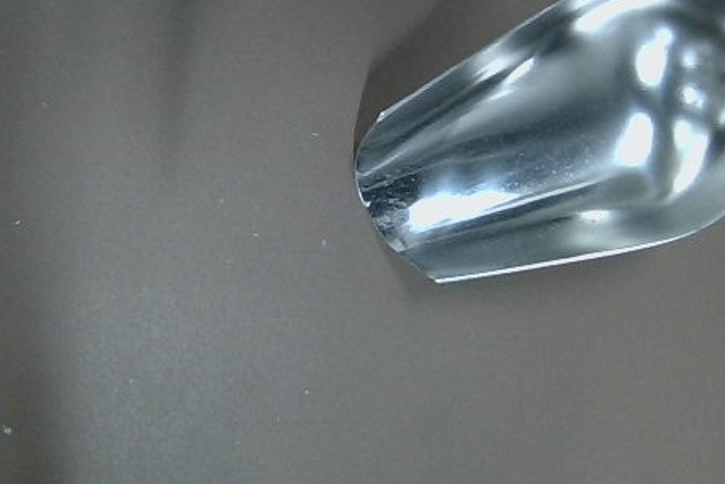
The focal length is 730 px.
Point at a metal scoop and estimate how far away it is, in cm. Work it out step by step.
Pixel: (603, 132)
Opposite edges: (533, 18), (647, 247)
Span in pixels = sqrt((647 - 533)^2 + (247 - 18)^2) = 256 px
Physical span ≈ 9.5 cm
Depth = focal length * physical span / span in pixels = 730 * 9.5 / 256 = 27.1 cm
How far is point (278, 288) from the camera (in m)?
0.288
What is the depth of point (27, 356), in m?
0.280
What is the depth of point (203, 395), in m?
0.293
